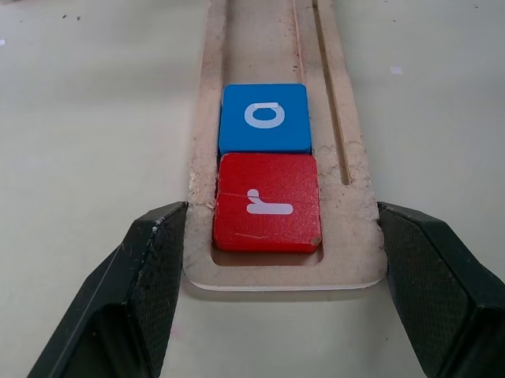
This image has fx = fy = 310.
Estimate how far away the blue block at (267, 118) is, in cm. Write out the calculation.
True size ~ 3.0 cm
Opposite edges: (221, 119), (308, 118)
Apparent size = sqrt((308 - 221)**2 + (119 - 118)**2) = 87 px
Depth = focal length * true size / apparent size = 310 * 3.0 / 87 = 10.7 cm
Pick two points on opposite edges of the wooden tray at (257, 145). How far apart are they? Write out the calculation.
True size ~ 5.9 cm
Opposite edges: (193, 145), (363, 145)
Apparent size = 363 - 193 = 170 px
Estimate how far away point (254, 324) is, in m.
0.084
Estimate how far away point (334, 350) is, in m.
0.081
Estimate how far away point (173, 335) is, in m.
0.084
